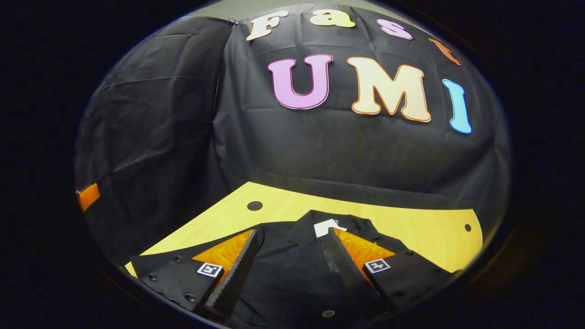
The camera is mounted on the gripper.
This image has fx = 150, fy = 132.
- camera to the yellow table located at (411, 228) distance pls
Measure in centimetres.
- I'd estimate 31.3 centimetres.
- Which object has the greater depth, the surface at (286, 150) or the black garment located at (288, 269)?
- the surface at (286, 150)
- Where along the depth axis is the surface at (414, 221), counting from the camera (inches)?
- Roughly 13.2 inches.
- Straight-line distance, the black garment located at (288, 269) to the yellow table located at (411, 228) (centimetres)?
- Approximately 37.3 centimetres.
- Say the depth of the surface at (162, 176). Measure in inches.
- The surface at (162, 176) sits about 20.3 inches away.
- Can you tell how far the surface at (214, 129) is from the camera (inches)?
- Its depth is about 29.9 inches.
